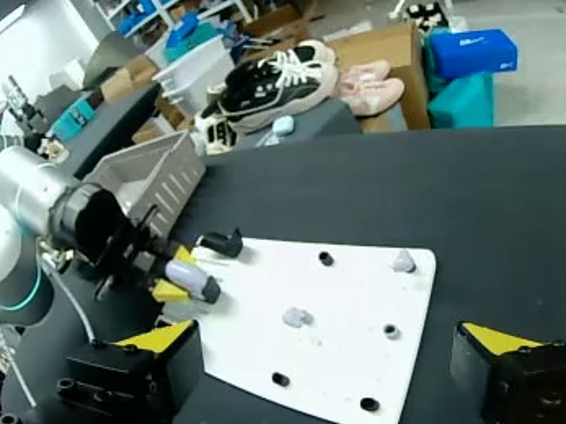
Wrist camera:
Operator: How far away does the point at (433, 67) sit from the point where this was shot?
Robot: 117.7 cm or so.
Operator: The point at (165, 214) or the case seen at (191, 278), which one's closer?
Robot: I'd say the case seen at (191, 278).
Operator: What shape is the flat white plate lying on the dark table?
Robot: The white plate is roughly rectangular with rounded corners.
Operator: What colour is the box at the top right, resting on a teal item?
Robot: That box is blue.
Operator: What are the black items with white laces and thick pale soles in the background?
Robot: Sneakers
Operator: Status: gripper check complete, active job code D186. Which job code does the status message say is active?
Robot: The active job code is D186.
